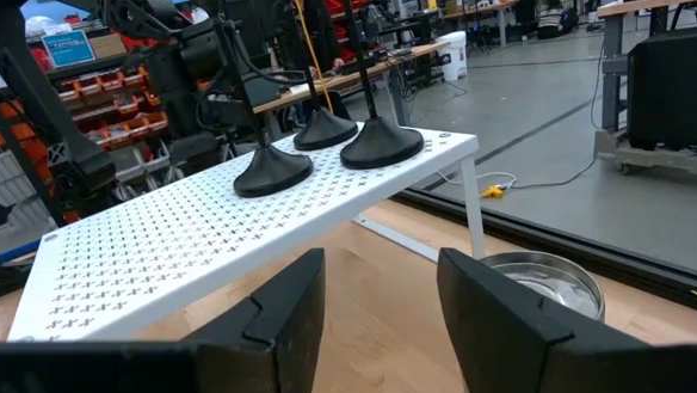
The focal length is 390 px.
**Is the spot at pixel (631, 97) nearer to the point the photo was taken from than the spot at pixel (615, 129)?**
yes

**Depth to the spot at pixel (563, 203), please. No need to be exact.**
That's 1.9 metres.

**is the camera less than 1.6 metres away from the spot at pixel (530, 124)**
no

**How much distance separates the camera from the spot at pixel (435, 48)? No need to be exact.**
That's 2.9 metres.

